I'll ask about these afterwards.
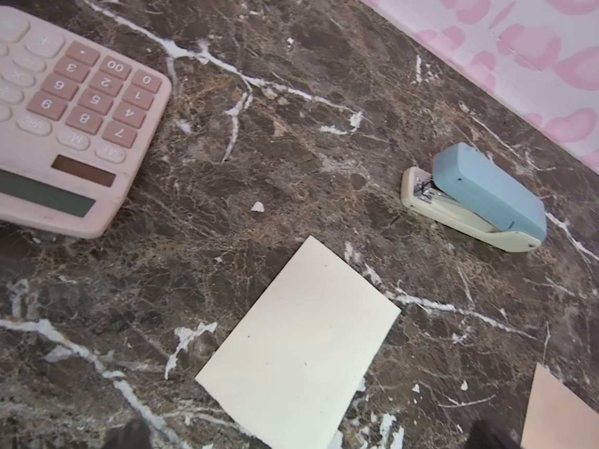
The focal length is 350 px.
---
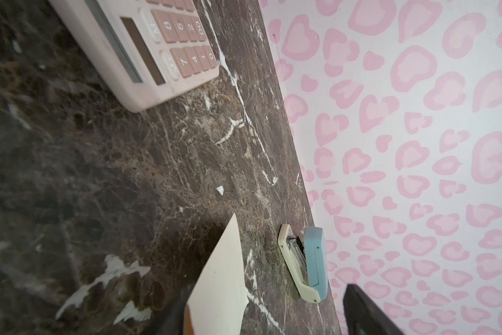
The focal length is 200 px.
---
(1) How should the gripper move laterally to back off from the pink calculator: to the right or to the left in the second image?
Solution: right
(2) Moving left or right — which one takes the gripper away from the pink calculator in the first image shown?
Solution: right
